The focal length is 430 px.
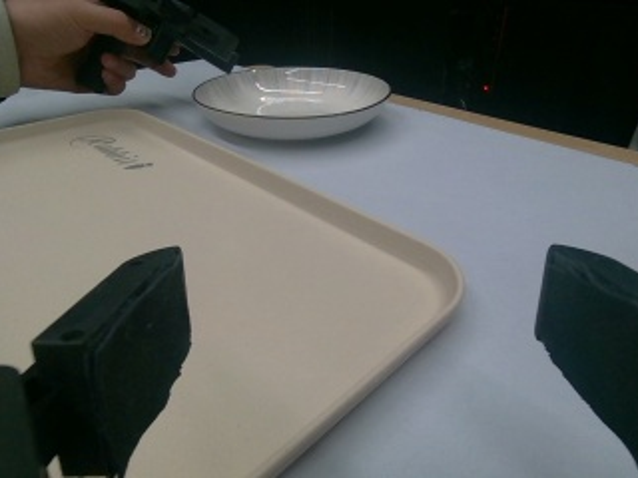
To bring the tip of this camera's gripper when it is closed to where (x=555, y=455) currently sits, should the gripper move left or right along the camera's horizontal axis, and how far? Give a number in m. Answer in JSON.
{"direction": "right", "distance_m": 0.064}

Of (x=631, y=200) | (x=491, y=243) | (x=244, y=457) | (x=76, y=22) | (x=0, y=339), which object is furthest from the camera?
(x=76, y=22)

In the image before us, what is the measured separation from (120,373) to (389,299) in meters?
0.143

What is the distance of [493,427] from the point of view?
0.470 feet

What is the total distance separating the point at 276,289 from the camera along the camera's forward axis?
0.201 meters

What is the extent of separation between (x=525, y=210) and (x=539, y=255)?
51 mm

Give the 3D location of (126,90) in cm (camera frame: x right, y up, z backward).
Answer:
(-22.0, 17.1, -49.8)

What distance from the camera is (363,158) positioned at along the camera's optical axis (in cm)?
33.5

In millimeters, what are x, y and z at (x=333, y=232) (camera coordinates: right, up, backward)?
(8, 4, -241)

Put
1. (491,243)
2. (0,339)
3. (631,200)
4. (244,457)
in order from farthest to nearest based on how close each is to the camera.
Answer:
(631,200), (491,243), (0,339), (244,457)

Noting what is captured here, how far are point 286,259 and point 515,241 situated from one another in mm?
126

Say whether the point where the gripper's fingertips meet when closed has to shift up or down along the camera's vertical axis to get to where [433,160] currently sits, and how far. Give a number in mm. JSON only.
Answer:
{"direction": "up", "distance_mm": 67}

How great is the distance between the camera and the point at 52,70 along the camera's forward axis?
1.258 feet

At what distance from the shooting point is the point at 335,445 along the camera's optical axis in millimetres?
139

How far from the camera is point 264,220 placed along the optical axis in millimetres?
253

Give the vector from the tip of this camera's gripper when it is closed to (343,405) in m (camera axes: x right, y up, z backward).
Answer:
(-0.002, -0.046, -0.023)

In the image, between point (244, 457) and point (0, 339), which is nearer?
point (244, 457)

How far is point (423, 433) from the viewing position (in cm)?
14.2

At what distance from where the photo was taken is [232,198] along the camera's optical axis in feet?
0.903

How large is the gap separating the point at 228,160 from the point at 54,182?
11.7cm

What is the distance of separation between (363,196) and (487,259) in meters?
0.092

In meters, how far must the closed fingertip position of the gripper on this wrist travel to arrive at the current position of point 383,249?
0.113

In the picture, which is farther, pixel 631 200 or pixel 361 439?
pixel 631 200

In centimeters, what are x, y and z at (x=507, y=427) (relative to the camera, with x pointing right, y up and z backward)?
(6.3, -6.3, -14.3)

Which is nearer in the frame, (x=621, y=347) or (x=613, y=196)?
(x=621, y=347)

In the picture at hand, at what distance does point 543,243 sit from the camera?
9.25 inches

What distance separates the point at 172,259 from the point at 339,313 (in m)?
0.112
